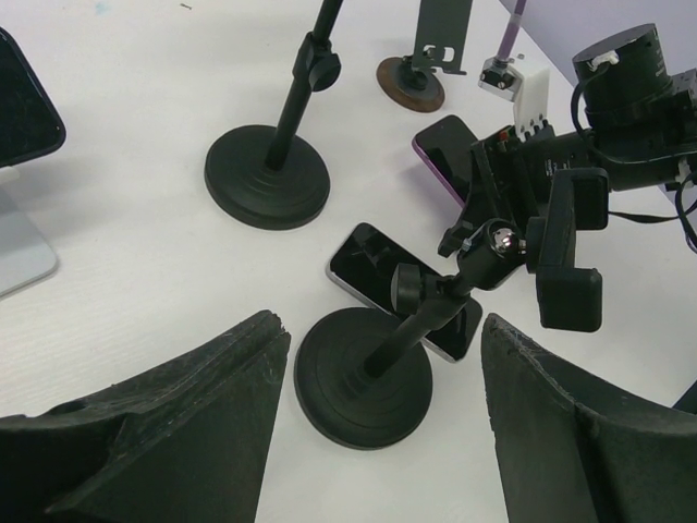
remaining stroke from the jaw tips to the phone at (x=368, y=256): 196 mm
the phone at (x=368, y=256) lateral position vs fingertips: 23 mm to the left
